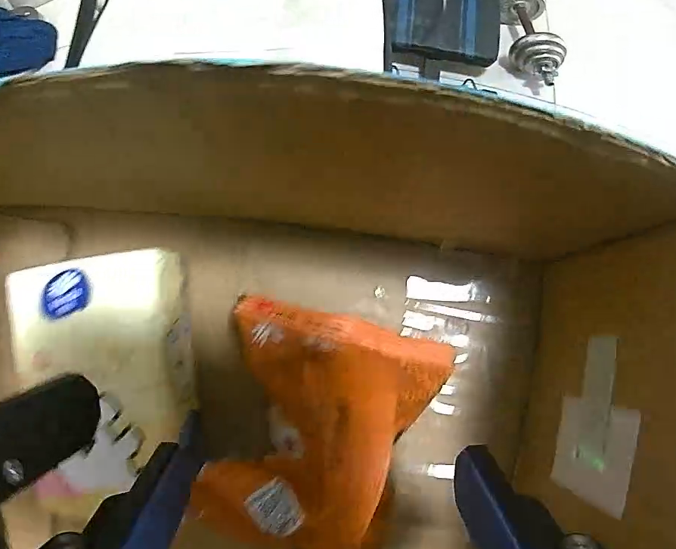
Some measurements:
When you look at this photo, can you tell me which of the two, the surface at (581,246) or the surface at (596,65), is positioned farther away from the camera that took it?
The surface at (596,65).
When you look at this photo, can you tell me which of the two, the surface at (195,181) or the surface at (441,280), is positioned farther away from the camera that took it?
The surface at (441,280).
When you look at this photo, can you tell me which of the two, the surface at (32,54) or the surface at (320,398), is positioned farther away from the camera that took it?
The surface at (32,54).
